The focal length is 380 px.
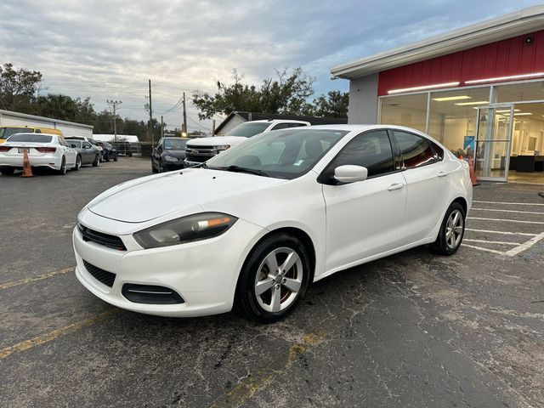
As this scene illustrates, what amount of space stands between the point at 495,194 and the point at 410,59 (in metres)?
6.13

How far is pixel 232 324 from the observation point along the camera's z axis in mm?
2945

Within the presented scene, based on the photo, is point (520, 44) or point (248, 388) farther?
point (520, 44)

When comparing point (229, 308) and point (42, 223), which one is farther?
point (42, 223)

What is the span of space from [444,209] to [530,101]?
10127 mm

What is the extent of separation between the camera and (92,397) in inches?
83.5

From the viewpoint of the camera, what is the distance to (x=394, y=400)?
213 cm

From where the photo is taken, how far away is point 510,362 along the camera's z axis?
2.52 metres

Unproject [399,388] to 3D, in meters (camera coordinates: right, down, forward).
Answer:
(0.74, 1.07, 2.24)

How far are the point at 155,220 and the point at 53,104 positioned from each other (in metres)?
57.1

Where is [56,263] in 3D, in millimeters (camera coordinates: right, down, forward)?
(-2406, 660, 4285)

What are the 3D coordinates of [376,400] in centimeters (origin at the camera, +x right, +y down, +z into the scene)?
(58, 109, 213)

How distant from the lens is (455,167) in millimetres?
4676

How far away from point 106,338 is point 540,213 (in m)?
8.01

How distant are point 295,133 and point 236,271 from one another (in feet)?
6.46

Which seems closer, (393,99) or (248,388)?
(248,388)

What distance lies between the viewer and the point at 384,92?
1512 centimetres

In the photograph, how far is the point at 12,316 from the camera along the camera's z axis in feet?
9.85

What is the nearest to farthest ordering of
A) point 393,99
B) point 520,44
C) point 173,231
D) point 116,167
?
point 173,231
point 520,44
point 393,99
point 116,167

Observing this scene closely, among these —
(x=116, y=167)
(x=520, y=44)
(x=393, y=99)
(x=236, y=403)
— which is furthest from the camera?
(x=116, y=167)

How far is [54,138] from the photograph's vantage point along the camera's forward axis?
13.9 m

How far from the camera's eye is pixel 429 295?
140 inches

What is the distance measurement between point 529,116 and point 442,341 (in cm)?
1778
